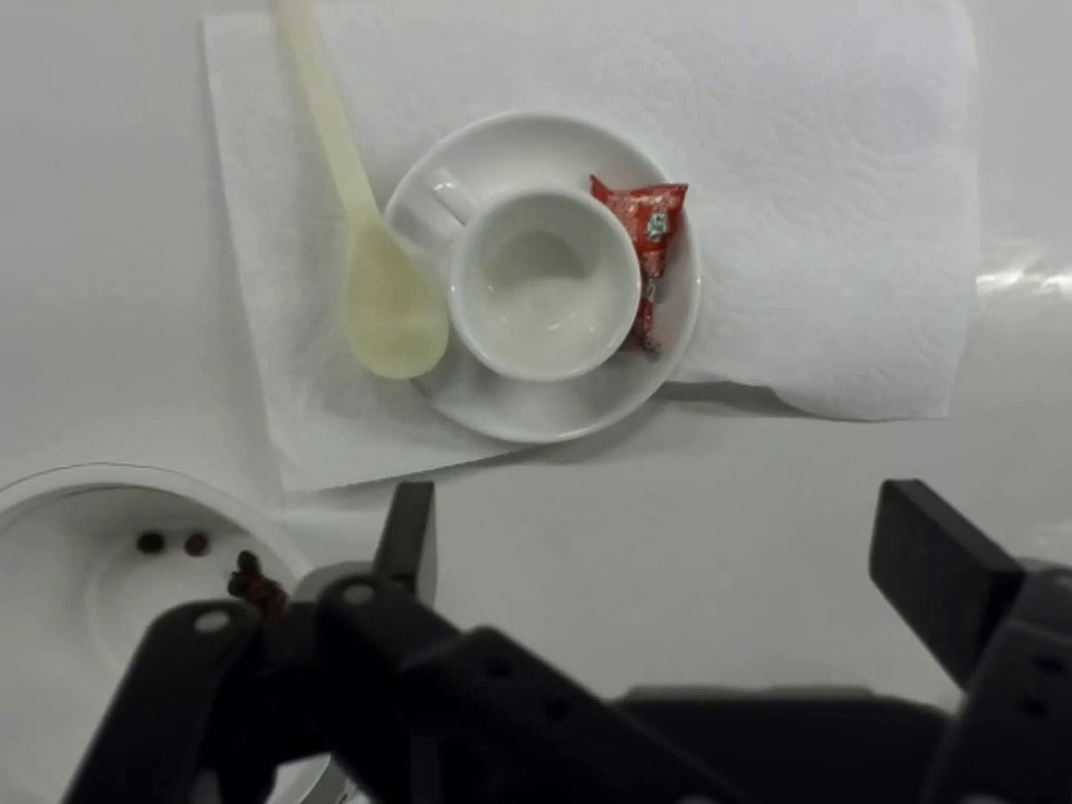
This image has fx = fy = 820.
The true width of the white mug @ (542,260) is 6.7 cm.
The real-world distance between the white napkin @ (791,102) and the white mug @ (542,260) is approximately 11.1 cm.
From where the picture was taken, the white mug @ (542,260) is about 31.4 cm away.
The camera's distance to the white napkin @ (791,102) comes out to 30.9 cm.
